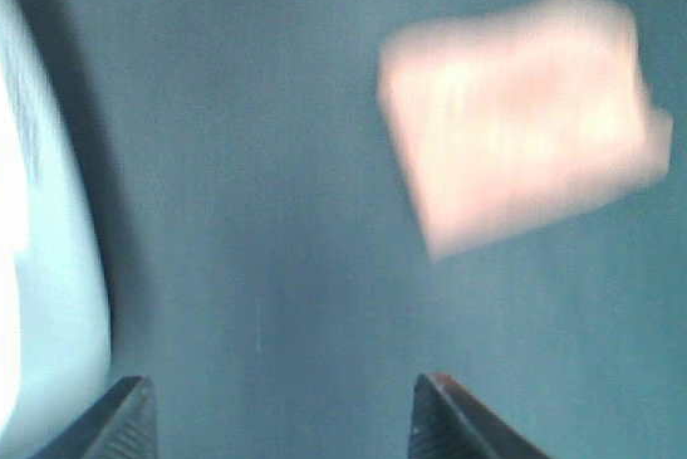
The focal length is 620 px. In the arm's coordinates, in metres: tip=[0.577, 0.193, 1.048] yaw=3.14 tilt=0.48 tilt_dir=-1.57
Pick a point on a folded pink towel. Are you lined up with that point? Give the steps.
Folded pink towel: pixel (518, 115)
Going straight down, the gripper lands at: (271, 355)
Error right in the picture ≈ 0.178 m
Error up in the picture ≈ 0.176 m
Picture right, in the arm's axes = (cos(yaw), sin(yaw)) = (cos(3.14), sin(3.14)) = (-1.000, 0.002)
Picture up, in the arm's axes = (-sin(yaw), cos(yaw)) = (-0.002, -1.000)
Move = error right × picture right + error up × picture up = 0.178 × (-1.000, 0.002) + 0.176 × (-0.002, -1.000) = (-0.178, -0.176) m
Goal = tip + move = (0.577, 0.193) + (-0.178, -0.176) = (0.399, 0.017) m
Distance to move = √((-0.178)² + (-0.176)²) = 0.250 m
Lined up (within 0.02 m)? 0.250 ≥ 0.02, so no
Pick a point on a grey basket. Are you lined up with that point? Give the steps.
Grey basket: pixel (47, 297)
Going straight down, the gripper lands at: (271, 355)
Error right in the picture ≈ -0.113 m
Error up in the picture ≈ 0.032 m
Picture right, in the arm's axes = (cos(yaw), sin(yaw)) = (cos(3.14), sin(3.14)) = (-1.000, 0.002)
Picture up, in the arm's axes = (-sin(yaw), cos(yaw)) = (-0.002, -1.000)
Move = error right × picture right + error up × picture up = -0.113 × (-1.000, 0.002) + 0.032 × (-0.002, -1.000) = (0.113, -0.032) m
Goal = tip + move = (0.577, 0.193) + (0.113, -0.032) = (0.690, 0.161) m
Distance to move = √(0.113² + (-0.032)²) = 0.117 m
Lined up (within 0.02 m)? 0.117 ≥ 0.02, so no
